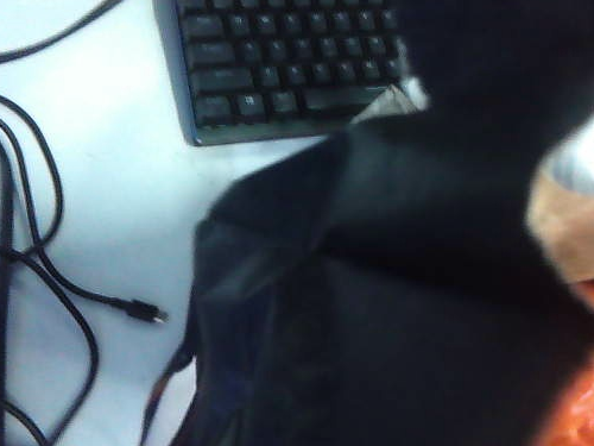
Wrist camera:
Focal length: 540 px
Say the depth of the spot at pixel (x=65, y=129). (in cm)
I'd say 35 cm.
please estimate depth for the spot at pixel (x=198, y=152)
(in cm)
Its depth is about 37 cm.
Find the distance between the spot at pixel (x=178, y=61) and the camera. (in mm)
It's about 387 mm away.
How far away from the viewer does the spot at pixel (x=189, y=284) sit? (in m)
0.35 m.
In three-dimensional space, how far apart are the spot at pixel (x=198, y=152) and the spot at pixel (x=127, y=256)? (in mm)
Best guess: 85 mm.
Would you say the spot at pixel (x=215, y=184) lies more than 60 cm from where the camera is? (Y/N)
N.
